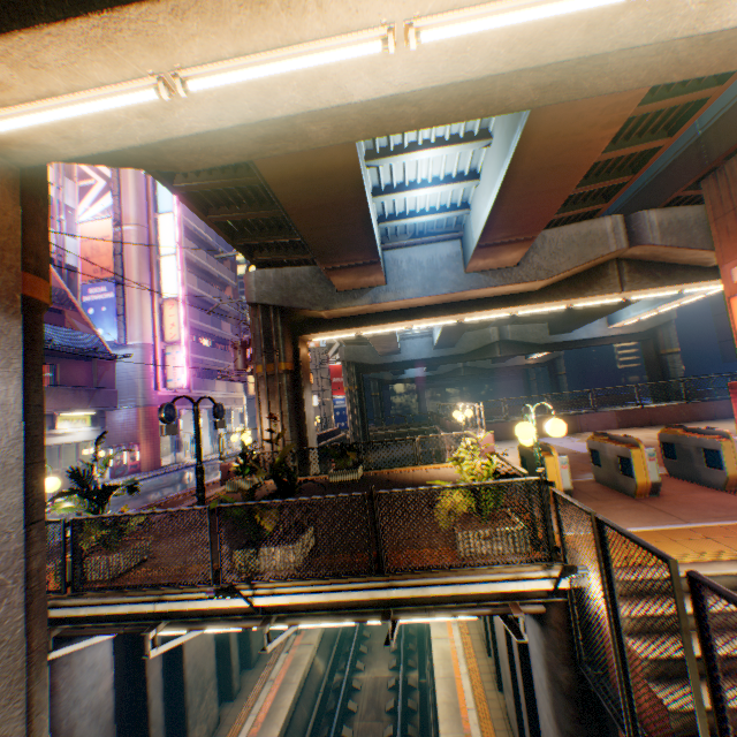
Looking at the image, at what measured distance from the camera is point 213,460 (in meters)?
30.2

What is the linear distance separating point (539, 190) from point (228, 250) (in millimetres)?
38263

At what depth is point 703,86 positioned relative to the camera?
8953mm

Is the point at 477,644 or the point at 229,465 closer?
the point at 477,644

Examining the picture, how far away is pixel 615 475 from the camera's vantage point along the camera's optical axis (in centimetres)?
840

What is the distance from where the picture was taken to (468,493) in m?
5.78

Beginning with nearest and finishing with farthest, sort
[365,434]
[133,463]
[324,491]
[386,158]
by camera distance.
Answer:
[386,158] < [324,491] < [133,463] < [365,434]

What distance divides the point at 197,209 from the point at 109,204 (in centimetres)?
2140

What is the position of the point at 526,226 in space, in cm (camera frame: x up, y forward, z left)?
(453, 1173, -504)

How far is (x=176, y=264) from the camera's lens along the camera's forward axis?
28.5 metres

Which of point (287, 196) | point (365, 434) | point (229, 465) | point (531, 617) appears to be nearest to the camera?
point (531, 617)

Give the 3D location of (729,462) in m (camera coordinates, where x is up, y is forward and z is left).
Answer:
(-1.91, 7.51, -7.36)

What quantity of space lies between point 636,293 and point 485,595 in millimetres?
16122

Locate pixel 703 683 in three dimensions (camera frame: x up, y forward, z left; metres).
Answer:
(-3.28, 3.84, -3.48)

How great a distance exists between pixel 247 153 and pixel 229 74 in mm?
2256

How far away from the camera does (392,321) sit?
16.9 meters

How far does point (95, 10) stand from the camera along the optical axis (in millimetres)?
3260

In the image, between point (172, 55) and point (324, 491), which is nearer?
point (172, 55)

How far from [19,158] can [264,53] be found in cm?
366

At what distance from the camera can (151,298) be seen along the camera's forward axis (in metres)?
27.5

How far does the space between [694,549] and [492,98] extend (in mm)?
7120

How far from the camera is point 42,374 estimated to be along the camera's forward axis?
5.38m
